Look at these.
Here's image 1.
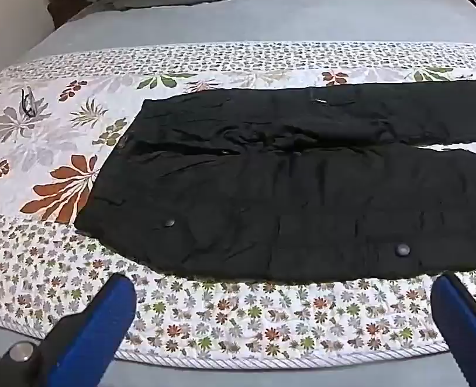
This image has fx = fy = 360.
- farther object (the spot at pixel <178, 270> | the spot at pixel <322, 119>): The spot at pixel <322, 119>
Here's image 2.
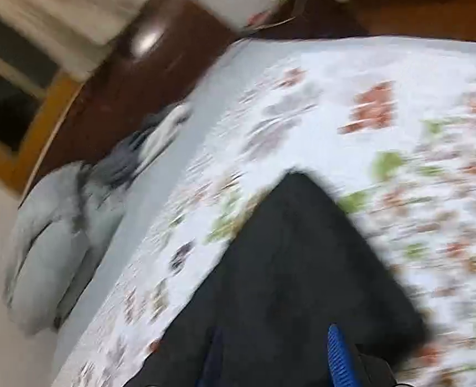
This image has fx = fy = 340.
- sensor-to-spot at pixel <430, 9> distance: 139.0 centimeters
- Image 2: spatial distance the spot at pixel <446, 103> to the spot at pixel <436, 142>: 4.2 centimeters
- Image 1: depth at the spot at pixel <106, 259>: 41.2 centimeters
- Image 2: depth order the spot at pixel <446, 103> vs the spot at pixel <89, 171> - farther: The spot at pixel <89, 171>
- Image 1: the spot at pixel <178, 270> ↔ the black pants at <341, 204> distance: 21.1 centimeters
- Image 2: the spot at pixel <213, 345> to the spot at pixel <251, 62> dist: 108.2 centimeters
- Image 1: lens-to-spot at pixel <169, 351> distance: 33.7 centimeters
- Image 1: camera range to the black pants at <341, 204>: 43.5 centimeters
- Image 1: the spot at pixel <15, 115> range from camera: 70.5 centimeters
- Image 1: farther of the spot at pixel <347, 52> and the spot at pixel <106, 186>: The spot at pixel <347, 52>
